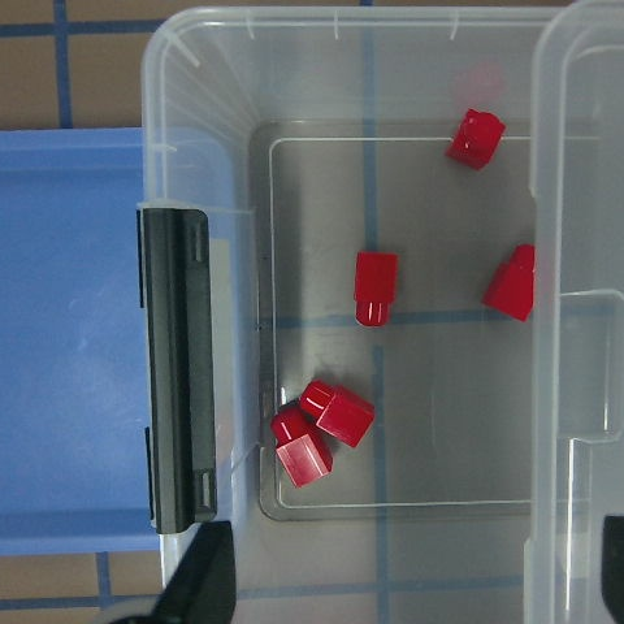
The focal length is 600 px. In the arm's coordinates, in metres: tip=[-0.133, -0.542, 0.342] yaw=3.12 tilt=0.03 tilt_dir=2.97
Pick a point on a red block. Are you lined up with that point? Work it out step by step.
Red block: pixel (342, 412)
Spot straight below the gripper: (372, 338)
Error right in the image ≈ -0.025 m
Error up in the image ≈ -0.056 m
Image right, in the arm's axes = (cos(yaw), sin(yaw)) = (cos(3.12), sin(3.12)) = (-1.000, 0.022)
Image up, in the arm's axes = (-sin(yaw), cos(yaw)) = (-0.022, -1.000)
Move = error right × image right + error up × image up = -0.025 × (-1.000, 0.022) + (-0.056) × (-0.022, -1.000) = (0.026, 0.055) m
Goal = tip + move = (-0.133, -0.542) + (0.026, 0.055) = (-0.107, -0.487) m
Length of the move = √(0.026² + 0.055²) = 0.061 m
Lined up (within 0.02 m)? 0.061 ≥ 0.02, so no
